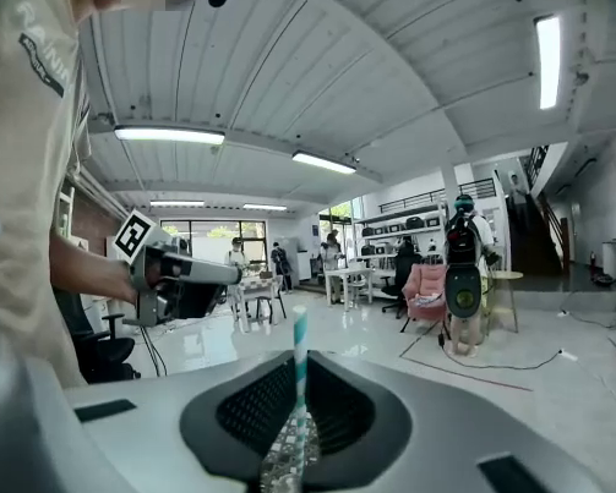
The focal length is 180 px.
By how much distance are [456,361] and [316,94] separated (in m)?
3.119

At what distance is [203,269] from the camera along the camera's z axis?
0.728 ft

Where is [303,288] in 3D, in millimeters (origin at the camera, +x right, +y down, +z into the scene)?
(-156, 1319, 5744)

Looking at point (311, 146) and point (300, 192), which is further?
point (300, 192)

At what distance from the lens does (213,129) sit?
2079 mm

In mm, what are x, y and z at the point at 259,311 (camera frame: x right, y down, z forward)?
(-929, 1218, 3288)

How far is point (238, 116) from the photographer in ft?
6.573

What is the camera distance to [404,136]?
2545 mm

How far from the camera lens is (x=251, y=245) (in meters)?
5.711

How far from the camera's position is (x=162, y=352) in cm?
189.4

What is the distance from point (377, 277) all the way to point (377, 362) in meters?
2.518

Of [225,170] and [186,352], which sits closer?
[186,352]

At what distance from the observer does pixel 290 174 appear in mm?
3787

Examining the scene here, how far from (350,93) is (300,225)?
4327 millimetres

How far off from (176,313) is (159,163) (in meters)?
3.635

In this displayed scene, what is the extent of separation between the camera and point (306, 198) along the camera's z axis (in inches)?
198.37

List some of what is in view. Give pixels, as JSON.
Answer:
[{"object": "straw", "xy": [298, 333]}]

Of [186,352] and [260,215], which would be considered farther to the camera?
[260,215]
